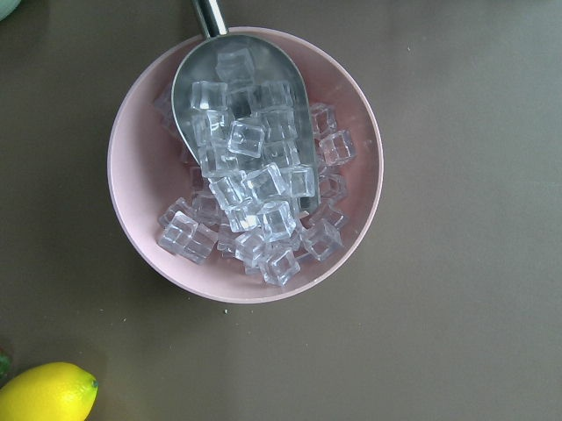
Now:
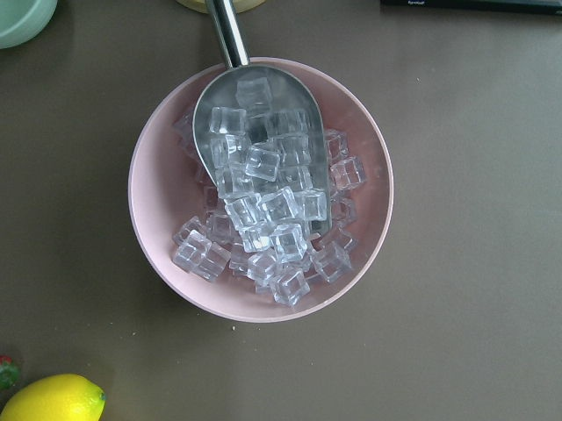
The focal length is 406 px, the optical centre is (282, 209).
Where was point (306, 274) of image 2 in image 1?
[295, 253]
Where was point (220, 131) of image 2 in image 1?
[201, 106]
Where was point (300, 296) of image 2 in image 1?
[290, 276]
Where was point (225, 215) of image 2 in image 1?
[211, 195]
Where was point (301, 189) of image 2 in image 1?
[287, 164]
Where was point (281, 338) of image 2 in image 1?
[274, 320]
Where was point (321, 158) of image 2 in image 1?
[307, 132]
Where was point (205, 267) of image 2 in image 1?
[193, 249]
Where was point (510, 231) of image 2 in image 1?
[506, 204]
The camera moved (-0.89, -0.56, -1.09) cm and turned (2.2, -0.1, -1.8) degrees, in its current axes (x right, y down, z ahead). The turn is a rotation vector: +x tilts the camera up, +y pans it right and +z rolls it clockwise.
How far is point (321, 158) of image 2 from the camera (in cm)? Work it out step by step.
Same point in image 1: (307, 132)
Lens distortion: small
Without the rotation = (307, 132) rotated by (-2.2, 0.1, 1.8) degrees = (310, 149)
Disparity in x = 310 - 321 = -11 px
Pixels from centre = 310 - 282 = 28 px
Depth = (focal length * move right - pixels from centre * move ahead) / disparity = (406 * (-0.89) - 28 * (-1.09)) / (-11) = (-361.34 - (-30.52)) / (-11) = -330.82 / (-11) = 30.1 cm
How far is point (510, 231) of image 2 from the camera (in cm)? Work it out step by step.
Same point in image 1: (506, 204)
Lens distortion: small
Without the rotation = (506, 204) rotated by (-2.2, 0.1, 1.8) degrees = (507, 227)
Disparity in y = 227 - 231 = -4 px, too small to triangulate
Estimated depth ~ 39.9 cm
